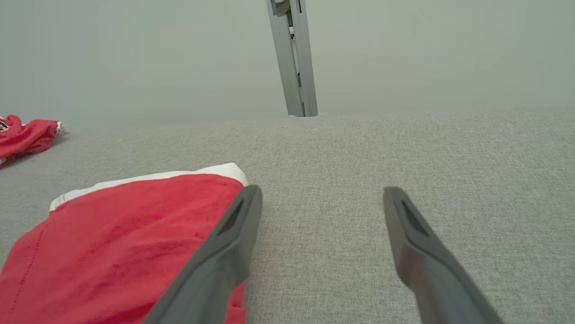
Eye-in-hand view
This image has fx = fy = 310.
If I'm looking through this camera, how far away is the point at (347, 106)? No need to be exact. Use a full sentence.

From the viewpoint of this photo, the point at (347, 106) is 73 cm away.

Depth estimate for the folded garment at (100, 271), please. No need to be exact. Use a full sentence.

From the viewpoint of this photo, the folded garment at (100, 271) is 19 cm away.

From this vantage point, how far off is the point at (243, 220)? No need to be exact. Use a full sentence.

Relative to the camera, the point at (243, 220) sits at a depth of 9 cm.

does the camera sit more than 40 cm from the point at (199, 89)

yes

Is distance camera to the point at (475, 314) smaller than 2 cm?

no

